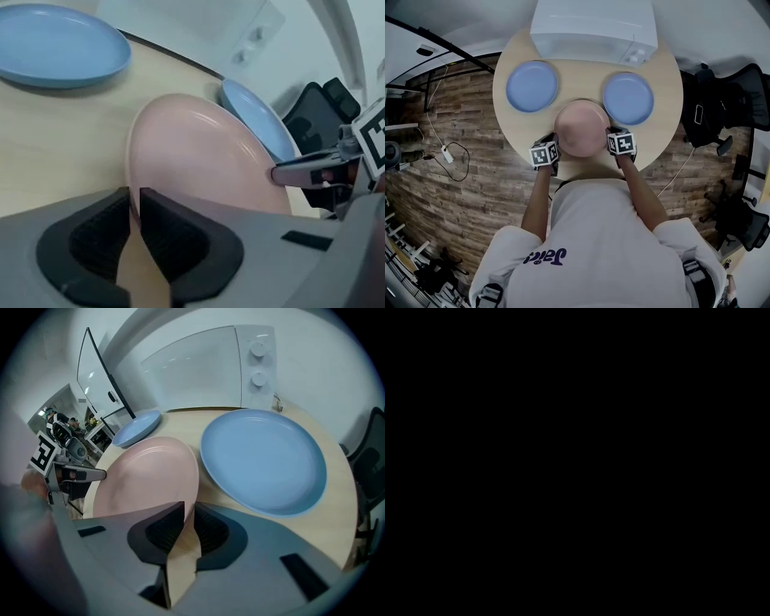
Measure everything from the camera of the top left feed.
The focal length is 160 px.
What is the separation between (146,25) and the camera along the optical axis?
272mm

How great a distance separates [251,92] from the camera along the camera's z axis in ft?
1.546

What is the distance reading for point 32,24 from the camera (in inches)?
4.66

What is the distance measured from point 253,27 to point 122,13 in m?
0.328

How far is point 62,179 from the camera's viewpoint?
0.107m

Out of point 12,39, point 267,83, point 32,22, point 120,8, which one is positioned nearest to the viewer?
point 12,39

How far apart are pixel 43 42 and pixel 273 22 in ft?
1.738

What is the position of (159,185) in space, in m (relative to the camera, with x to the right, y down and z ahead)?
(-0.030, 0.031, 0.158)

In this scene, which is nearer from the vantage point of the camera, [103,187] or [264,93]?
[103,187]

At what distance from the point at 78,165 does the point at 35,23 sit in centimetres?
27.0

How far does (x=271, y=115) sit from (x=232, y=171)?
32.5cm

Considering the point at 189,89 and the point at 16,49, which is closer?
the point at 16,49

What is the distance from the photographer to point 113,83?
0.635 feet

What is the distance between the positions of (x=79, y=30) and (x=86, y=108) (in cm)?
19.2

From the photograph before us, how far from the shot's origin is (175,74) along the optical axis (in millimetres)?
319

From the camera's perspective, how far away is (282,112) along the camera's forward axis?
1500 millimetres

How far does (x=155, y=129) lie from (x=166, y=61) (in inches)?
9.53

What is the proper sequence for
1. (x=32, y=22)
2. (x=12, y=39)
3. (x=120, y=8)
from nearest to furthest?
1. (x=12, y=39)
2. (x=32, y=22)
3. (x=120, y=8)

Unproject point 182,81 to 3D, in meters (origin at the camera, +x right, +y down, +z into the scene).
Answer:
(-0.015, -0.151, 0.324)

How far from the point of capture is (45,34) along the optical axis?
135 mm

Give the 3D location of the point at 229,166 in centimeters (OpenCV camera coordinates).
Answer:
(5.1, 1.8, 24.2)

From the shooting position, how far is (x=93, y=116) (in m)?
0.150

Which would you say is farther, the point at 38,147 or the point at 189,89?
the point at 189,89
